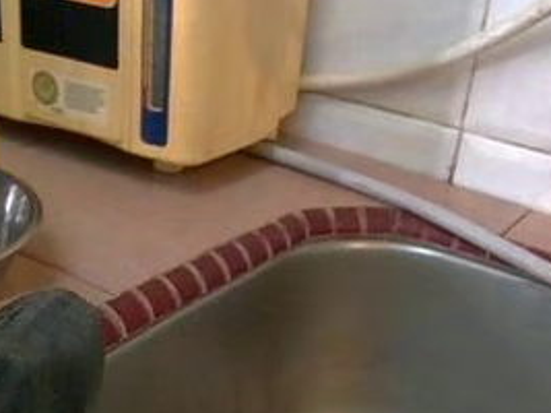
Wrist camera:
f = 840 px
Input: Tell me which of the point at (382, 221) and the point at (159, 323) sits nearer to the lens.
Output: the point at (159, 323)
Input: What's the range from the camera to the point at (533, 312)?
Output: approximately 43.4 centimeters
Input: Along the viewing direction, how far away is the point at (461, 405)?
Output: approximately 46.7 centimeters
